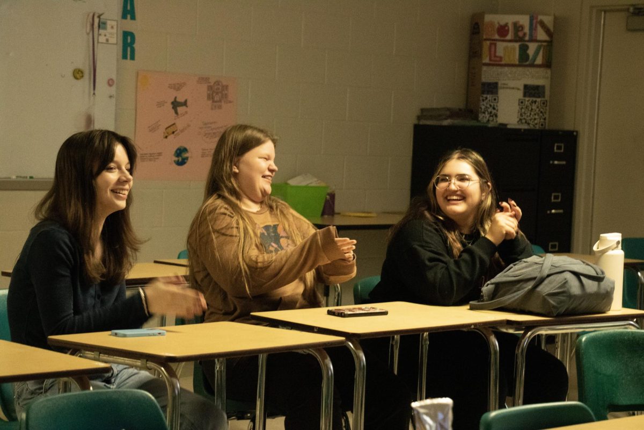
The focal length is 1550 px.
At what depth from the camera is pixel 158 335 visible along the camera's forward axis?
4034 millimetres

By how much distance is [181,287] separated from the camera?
436 cm

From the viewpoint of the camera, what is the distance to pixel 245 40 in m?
8.96

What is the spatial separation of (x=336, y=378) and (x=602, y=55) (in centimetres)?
617

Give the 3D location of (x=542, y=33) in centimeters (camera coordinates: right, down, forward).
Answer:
(150, -123, 1053)

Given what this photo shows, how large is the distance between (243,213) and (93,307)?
2.62 feet

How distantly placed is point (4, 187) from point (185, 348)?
4068mm

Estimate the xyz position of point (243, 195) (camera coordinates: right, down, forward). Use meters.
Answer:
(-0.26, -0.06, 5.15)

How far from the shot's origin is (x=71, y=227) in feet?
13.7

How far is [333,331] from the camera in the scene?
4.20 meters

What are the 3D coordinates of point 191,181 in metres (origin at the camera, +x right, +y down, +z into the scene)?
(-0.73, -0.19, 8.73)

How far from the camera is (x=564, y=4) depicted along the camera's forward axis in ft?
35.0

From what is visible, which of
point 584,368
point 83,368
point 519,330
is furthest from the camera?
point 519,330

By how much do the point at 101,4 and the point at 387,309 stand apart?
3.52 meters

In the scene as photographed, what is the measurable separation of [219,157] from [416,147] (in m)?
5.35

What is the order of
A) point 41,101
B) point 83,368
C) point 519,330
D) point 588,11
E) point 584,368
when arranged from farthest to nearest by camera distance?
1. point 588,11
2. point 41,101
3. point 519,330
4. point 584,368
5. point 83,368

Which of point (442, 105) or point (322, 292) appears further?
point (442, 105)

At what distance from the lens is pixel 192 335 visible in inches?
159

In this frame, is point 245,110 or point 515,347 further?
point 245,110

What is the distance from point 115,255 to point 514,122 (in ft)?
20.5

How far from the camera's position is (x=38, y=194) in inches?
306

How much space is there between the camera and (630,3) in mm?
10175

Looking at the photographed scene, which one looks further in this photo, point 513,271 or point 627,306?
point 627,306
